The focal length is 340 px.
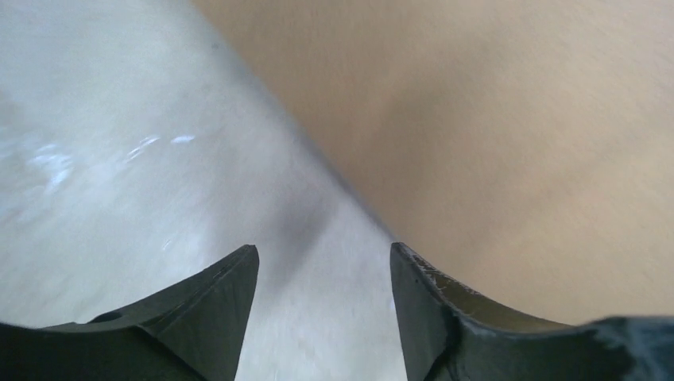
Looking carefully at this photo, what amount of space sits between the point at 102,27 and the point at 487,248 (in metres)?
0.23

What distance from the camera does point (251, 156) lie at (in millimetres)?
171

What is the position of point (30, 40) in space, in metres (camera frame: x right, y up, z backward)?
(-0.129, 0.064, -0.141)

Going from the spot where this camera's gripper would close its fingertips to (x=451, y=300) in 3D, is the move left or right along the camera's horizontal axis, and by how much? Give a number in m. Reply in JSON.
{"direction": "right", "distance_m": 0.035}

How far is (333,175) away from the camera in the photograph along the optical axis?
0.18 meters

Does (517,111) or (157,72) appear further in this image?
(517,111)

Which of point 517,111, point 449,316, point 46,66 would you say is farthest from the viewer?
point 517,111

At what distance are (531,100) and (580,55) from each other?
0.04m

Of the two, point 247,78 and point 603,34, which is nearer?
point 247,78

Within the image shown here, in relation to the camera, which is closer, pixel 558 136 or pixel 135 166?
pixel 135 166

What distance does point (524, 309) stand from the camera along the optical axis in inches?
8.96

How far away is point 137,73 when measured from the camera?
5.98 inches

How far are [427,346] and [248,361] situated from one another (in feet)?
0.45

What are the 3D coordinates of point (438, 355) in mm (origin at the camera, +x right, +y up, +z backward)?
(24, -40, -84)

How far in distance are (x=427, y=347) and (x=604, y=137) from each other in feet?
0.65

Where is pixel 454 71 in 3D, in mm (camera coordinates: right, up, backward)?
(61, 66, -183)

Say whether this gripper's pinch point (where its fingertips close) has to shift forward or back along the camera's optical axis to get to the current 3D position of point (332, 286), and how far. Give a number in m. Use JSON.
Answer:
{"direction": "forward", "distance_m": 0.048}

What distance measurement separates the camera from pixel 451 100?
18.7 centimetres

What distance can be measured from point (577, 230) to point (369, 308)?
146 millimetres

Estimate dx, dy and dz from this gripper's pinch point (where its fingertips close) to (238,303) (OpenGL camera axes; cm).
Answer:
(-3.0, -1.5, 2.5)

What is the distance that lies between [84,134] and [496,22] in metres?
0.21

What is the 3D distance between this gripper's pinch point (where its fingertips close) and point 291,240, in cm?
4.2

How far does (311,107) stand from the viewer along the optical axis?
17.2 centimetres

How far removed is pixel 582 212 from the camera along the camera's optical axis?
0.722 feet

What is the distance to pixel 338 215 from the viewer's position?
188 mm

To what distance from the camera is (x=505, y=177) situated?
0.20 m

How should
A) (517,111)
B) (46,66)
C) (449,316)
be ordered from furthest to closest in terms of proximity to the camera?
(517,111)
(46,66)
(449,316)
